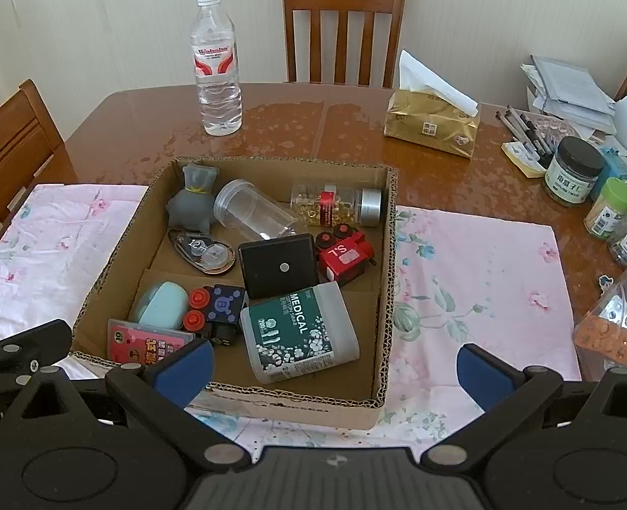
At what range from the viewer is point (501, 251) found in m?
0.396

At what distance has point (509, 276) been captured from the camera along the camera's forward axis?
0.375m

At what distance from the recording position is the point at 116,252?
0.321m

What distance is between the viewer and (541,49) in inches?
39.58

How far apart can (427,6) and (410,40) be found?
0.141 metres

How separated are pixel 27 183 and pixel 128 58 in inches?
38.38

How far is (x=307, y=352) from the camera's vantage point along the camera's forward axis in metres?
0.274

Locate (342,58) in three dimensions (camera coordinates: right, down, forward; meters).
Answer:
(0.090, -0.648, 1.125)

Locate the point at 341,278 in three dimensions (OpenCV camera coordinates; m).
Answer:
(0.025, 0.021, 0.344)

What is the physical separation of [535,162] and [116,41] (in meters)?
1.497

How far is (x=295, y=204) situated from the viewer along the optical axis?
0.383 m

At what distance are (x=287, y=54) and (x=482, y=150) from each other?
85.8 cm

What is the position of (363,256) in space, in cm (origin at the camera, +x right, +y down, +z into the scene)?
(4.5, 0.1, 34.5)

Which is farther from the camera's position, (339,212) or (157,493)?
(339,212)

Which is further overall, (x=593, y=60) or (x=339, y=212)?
(x=593, y=60)

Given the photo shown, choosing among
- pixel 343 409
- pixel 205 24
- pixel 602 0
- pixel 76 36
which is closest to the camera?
pixel 343 409

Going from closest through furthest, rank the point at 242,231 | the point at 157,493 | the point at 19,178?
1. the point at 157,493
2. the point at 242,231
3. the point at 19,178

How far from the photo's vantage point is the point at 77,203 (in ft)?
1.509

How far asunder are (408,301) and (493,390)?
26.5 centimetres

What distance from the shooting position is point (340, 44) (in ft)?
3.586

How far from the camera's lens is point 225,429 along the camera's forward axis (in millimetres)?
290

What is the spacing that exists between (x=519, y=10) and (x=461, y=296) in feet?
3.771

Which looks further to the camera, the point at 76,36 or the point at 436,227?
the point at 76,36
